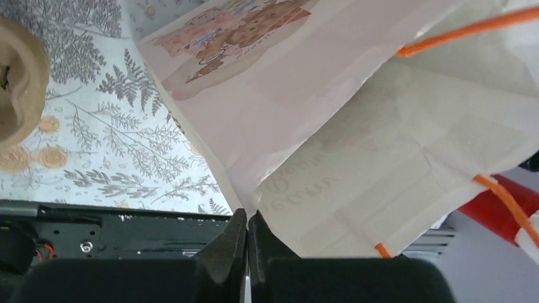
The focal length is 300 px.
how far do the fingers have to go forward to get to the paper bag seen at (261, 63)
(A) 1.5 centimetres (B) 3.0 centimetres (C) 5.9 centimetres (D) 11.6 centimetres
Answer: (C) 5.9 centimetres
